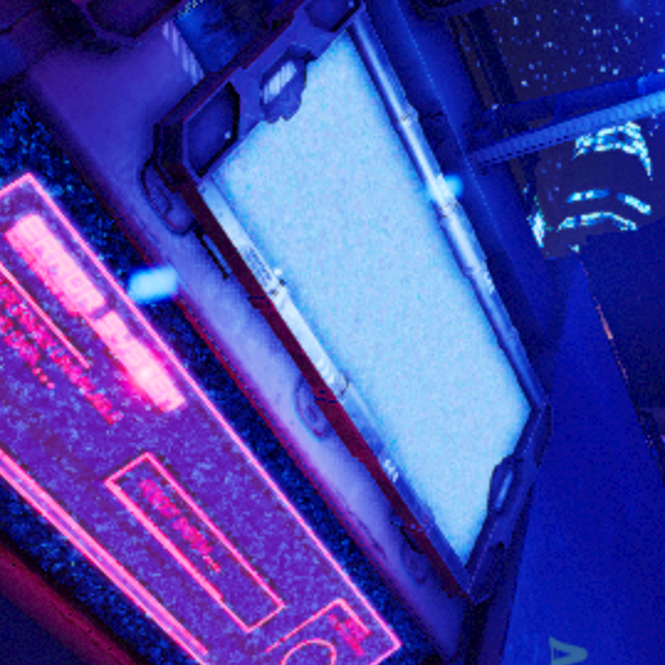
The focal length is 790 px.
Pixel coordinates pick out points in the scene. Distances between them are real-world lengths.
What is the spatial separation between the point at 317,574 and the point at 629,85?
4.15 m

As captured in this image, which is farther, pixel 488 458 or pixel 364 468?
pixel 488 458

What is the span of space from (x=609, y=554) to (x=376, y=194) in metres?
5.20

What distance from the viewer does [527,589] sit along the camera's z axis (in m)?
6.17

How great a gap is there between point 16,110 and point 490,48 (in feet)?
17.7

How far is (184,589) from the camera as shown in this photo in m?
4.64

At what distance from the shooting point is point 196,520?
444 cm

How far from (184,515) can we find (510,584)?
2.72 meters

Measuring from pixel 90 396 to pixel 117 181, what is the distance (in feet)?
3.60

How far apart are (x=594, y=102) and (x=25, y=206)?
4525mm

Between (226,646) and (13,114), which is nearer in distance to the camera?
(13,114)

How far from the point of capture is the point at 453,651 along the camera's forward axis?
5716mm

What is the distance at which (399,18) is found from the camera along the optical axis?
5.41 metres

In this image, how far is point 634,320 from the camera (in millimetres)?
15949

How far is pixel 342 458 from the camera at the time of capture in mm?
4700

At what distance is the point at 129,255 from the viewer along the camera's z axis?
3571 millimetres

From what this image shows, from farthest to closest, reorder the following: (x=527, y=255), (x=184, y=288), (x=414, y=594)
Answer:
(x=527, y=255)
(x=414, y=594)
(x=184, y=288)

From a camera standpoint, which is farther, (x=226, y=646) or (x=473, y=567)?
(x=473, y=567)

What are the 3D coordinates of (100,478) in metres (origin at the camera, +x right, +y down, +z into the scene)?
(-1.17, 0.71, 4.09)

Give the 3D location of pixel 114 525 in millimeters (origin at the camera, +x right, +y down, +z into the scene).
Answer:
(-1133, 973, 4258)

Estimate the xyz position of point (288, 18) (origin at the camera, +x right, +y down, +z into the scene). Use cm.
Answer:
(-22, -154, 368)

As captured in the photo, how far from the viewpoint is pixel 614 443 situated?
28.1ft

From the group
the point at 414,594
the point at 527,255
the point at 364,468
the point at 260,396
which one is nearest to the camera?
the point at 260,396
